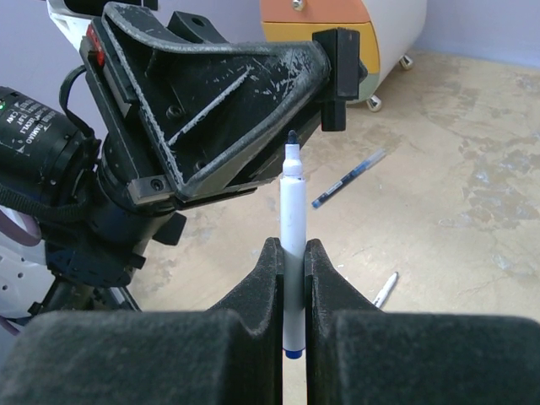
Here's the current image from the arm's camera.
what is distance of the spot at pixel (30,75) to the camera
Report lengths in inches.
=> 24.1 in
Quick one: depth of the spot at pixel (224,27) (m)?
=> 0.775 m
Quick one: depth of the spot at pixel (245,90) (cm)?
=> 14.1 cm
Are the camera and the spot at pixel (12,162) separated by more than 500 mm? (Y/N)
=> N
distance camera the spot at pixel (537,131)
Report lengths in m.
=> 0.484 m
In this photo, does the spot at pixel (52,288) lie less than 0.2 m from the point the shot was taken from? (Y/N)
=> N
